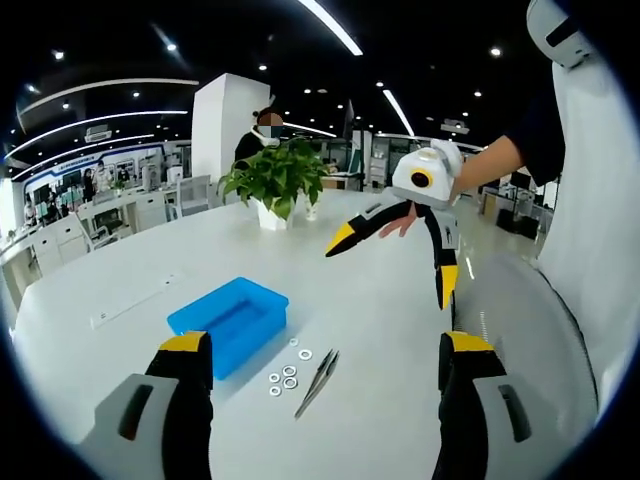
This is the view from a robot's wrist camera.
quick check: pixel (179, 270) or pixel (400, 125) closer to cam?
pixel (179, 270)
How far is it from pixel (417, 314) over to pixel (179, 270)? Answer in inches.
22.2
Work out which of pixel (400, 105) and pixel (330, 236) is closer to the camera.
pixel (330, 236)
